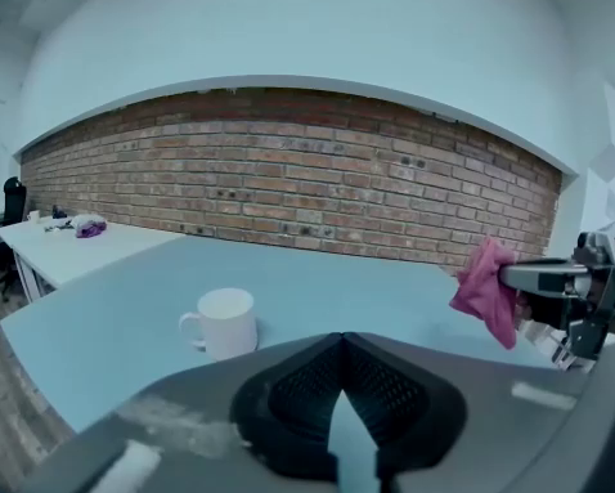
Give me the depth of the spot at (465,250). No need to be exact.
736 millimeters.
Distance, the spot at (214,98) to the spot at (278,184)? No need to be exact.
498 millimeters.
The spot at (278,184) or the spot at (171,296), which one's closer?
The spot at (171,296).
Estimate depth: the spot at (284,295). No need to be exact.
485 millimeters.
Give me the depth of the spot at (426,209). No need to be exact.
713 millimeters.
In this picture, how far from the camera is the spot at (375,102)? No need to be exact.
621 millimeters.
Can you measure the spot at (171,296) to the spot at (465,250)? No need to be exact.
1107 millimeters.
What is the distance between the camera and the spot at (214,98)? No need to be exact.
688 millimeters.
